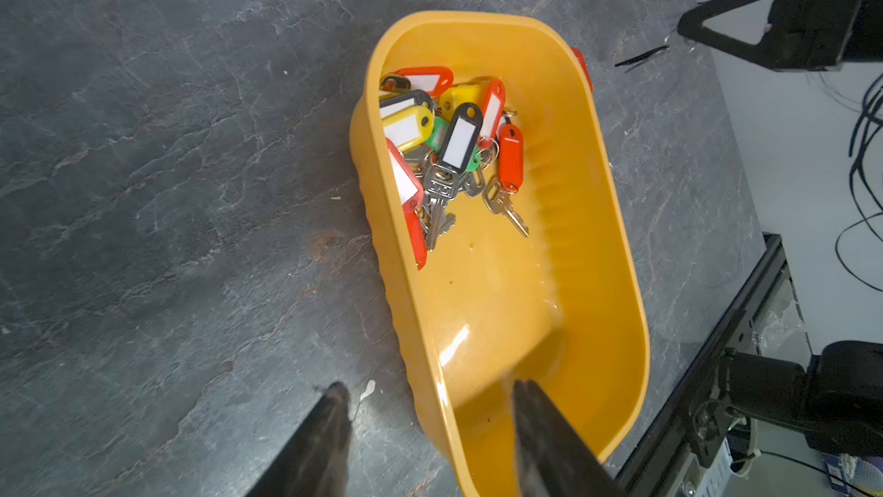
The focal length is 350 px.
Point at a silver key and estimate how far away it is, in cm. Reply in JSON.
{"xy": [494, 197], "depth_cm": 25.7}
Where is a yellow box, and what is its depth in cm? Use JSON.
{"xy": [512, 307], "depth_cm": 25.7}
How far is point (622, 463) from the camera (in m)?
0.303
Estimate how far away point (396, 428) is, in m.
0.204
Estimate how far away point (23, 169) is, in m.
0.139
